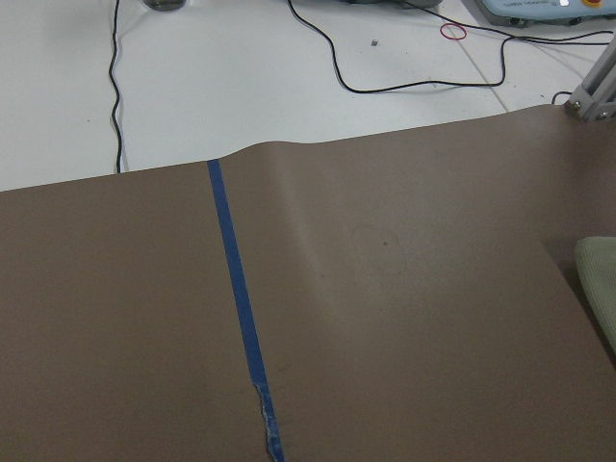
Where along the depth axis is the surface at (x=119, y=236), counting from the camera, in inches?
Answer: 13.6in
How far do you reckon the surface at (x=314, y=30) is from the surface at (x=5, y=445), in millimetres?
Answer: 629mm
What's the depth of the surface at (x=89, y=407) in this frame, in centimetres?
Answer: 28.1cm
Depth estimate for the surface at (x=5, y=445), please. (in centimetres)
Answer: 26.6cm
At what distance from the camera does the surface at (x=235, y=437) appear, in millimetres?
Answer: 278mm
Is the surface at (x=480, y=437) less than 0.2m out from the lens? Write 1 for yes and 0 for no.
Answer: 0
